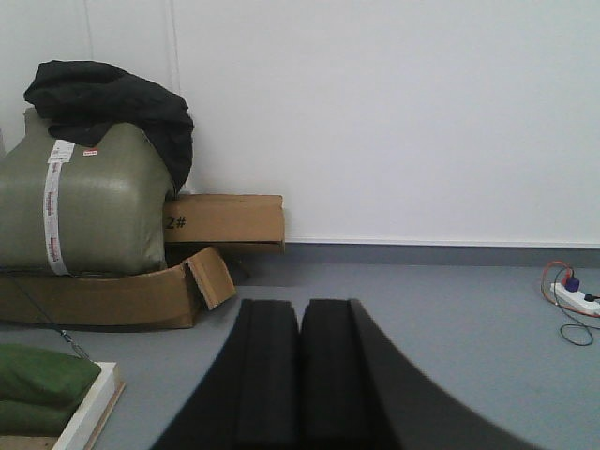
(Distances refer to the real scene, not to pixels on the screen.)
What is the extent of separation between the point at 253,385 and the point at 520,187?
2.146m

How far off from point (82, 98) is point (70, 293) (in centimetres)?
67.0

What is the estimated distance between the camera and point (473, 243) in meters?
2.095

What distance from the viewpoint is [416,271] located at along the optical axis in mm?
2076

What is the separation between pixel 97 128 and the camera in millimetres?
1660

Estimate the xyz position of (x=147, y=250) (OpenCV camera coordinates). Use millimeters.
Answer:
(-506, 135, 1553)

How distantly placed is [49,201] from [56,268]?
8.66 inches

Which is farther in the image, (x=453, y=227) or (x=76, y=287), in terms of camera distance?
(x=453, y=227)

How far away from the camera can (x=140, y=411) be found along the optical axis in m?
1.296

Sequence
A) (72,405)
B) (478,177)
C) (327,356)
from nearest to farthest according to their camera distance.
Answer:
(327,356)
(72,405)
(478,177)

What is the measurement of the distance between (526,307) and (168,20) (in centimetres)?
177.9

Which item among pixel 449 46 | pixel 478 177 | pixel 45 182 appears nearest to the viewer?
pixel 45 182

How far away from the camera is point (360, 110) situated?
1914 mm

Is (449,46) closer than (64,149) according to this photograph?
No

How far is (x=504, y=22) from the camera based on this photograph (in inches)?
70.36

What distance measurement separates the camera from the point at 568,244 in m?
2.078

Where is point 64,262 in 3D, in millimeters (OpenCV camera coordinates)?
(-759, 170, 1509)

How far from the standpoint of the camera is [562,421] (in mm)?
1269

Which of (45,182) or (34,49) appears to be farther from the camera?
(34,49)

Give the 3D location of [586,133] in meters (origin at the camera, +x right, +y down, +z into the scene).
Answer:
(1.174, -0.315, 1.918)

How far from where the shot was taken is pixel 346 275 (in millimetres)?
2036

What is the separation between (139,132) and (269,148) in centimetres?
53.7

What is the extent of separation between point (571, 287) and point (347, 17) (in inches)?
54.81
